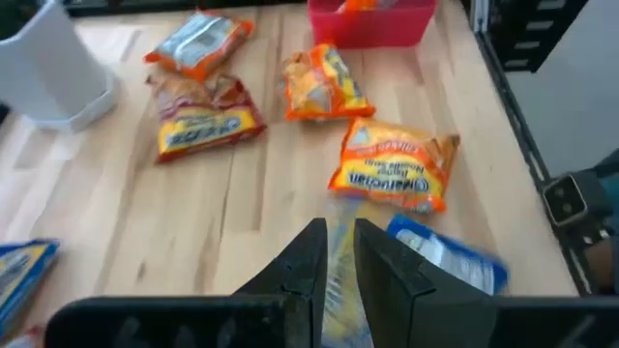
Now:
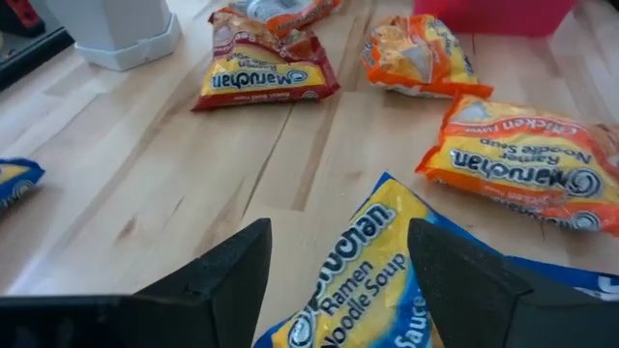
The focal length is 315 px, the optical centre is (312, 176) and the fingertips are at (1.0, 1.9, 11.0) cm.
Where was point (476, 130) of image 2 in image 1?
[362, 153]
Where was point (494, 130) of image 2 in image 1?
[373, 151]
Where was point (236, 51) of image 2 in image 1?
[180, 115]
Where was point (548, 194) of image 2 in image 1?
[403, 195]
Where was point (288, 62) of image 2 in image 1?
[222, 110]
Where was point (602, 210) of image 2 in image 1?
[431, 199]
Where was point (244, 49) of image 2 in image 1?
[186, 111]
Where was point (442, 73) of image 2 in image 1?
[338, 103]
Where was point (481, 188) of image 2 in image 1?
[367, 196]
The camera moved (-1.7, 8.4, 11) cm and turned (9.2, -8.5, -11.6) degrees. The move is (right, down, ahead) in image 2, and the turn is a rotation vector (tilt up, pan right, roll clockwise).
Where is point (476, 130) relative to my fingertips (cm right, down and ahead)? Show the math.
Same point in image 1: (362, 153)
Lens distortion: small
Corrected for the turn = (362, 153) rotated by (-9.2, 8.5, 11.6) degrees = (410, 219)
Parallax in y = 219 − 130 = 89 px
Pixels from centre = 219 − 176 = 43 px
Depth = (focal length × move down − pixels from centre × move ahead) / parallax = (315 × 8.4 − 43 × 11) / 89 = (2646 − 473) / 89 = 2173 / 89 = 24.4 cm
Right of the camera = (x − centre x) × depth / focal length = (476 − 312) × 24.4 / 315 = 12.7 cm
Down from the camera = (y − centre y) × depth / focal length = (130 − 176) × 24.4 / 315 = -3.6 cm
Offset = (right, down, depth) − fingertips = (12.7, -3.6, 24.4) − (1.0, 1.9, 11.0) = (11.7, -5.5, 13.4) cm
Between the fingers? no
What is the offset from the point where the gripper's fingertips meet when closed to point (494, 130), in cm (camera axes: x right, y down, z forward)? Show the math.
Same point in image 1: (373, 151)
Lens distortion: small
Corrected for the turn = (373, 151) rotated by (-9.2, 8.5, 11.6) degrees = (422, 220)
Parallax in y = 220 − 130 = 90 px
Pixels from centre = 220 − 176 = 44 px
Depth = (focal length × move down − pixels from centre × move ahead) / parallax = (315 × 8.4 − 44 × 11) / 90 = (2646 − 484) / 90 = 2162 / 90 = 24.0 cm
Right of the camera ≈ 14.0 cm
Down from the camera ≈ -3.6 cm
Offset = (right, down, depth) − fingertips = (14.0, -3.6, 24.0) − (1.0, 1.9, 11.0) = (13.0, -5.5, 13.0) cm
Between the fingers? no
